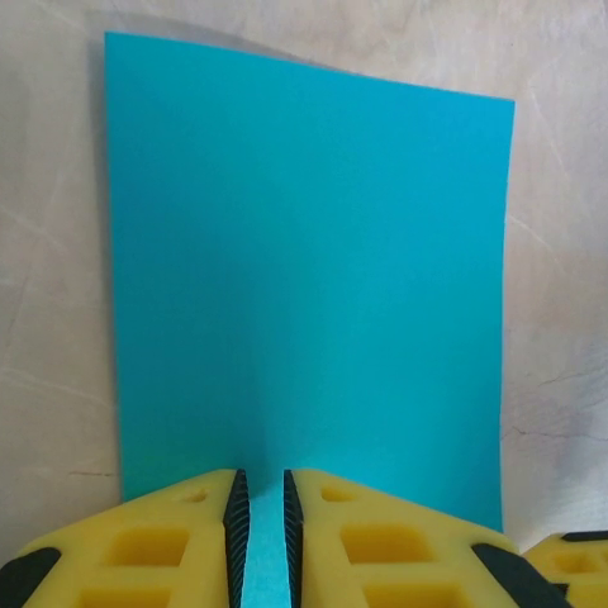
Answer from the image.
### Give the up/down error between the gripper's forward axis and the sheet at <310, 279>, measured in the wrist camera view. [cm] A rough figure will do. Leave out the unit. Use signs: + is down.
-4

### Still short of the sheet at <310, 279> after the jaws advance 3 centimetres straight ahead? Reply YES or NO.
NO

